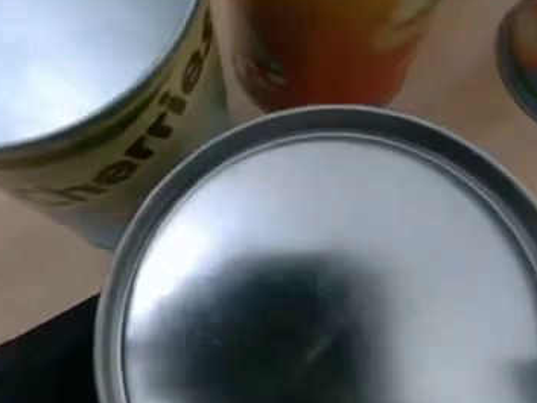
Distance, please: fingertips to the grey-topped can near [347, 327]. Use cm. A rough figure will do. Number only.

4

